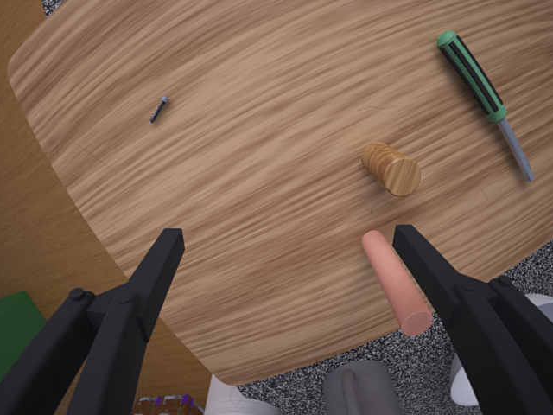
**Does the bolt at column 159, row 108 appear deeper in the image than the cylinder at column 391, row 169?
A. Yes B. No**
A.

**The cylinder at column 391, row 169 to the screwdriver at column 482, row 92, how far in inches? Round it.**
4 inches

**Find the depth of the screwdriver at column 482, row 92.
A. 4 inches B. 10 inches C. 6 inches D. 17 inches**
C.

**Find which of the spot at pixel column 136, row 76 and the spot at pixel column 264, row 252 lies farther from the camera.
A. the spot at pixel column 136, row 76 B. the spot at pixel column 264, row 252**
B.

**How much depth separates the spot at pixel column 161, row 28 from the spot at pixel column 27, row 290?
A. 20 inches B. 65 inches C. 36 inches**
C.

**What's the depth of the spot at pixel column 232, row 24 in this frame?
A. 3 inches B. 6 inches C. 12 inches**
B.

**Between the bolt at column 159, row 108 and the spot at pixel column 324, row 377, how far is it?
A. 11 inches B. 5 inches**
A.

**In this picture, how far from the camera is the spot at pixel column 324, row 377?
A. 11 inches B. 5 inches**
A.

